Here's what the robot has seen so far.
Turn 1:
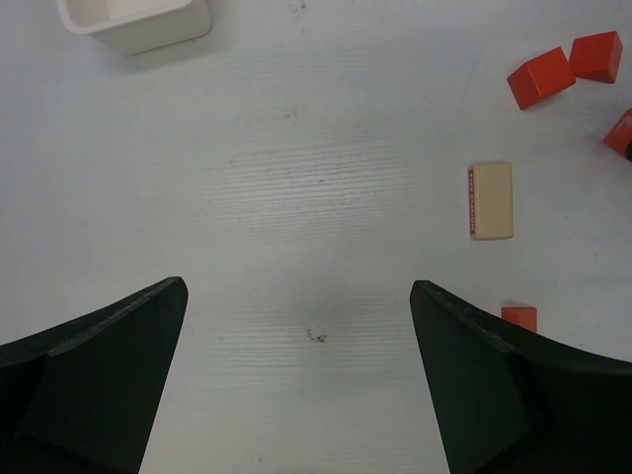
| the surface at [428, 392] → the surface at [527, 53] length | 28.6 centimeters |
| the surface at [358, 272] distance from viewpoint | 31.7 centimeters |
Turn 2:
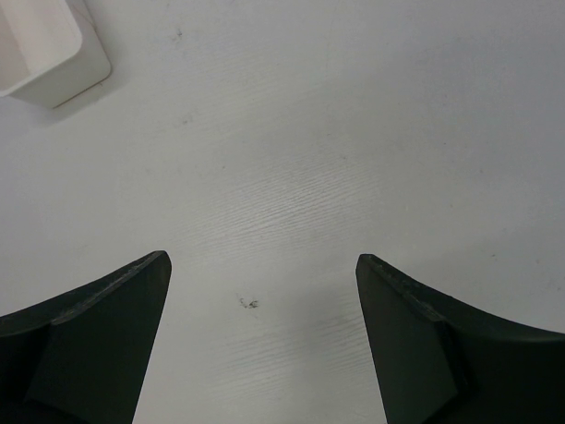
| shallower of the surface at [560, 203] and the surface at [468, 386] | The surface at [468, 386] |
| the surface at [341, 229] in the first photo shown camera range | 31.7 centimeters |
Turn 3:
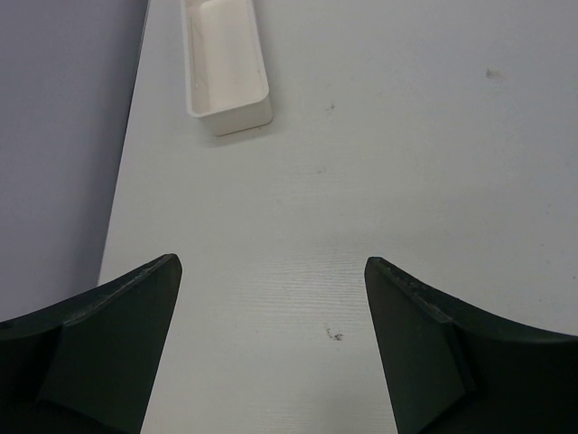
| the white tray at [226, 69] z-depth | 48.9 centimeters |
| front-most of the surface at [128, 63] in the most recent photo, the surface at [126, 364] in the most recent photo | The surface at [126, 364] in the most recent photo |
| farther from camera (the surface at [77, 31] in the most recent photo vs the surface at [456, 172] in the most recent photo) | The surface at [77, 31] in the most recent photo |
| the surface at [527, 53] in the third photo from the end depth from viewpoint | 30.7 centimeters |
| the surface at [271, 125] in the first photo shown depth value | 31.8 centimeters |
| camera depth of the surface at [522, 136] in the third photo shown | 38.0 centimeters |
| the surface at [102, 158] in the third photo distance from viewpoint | 50.9 centimeters |
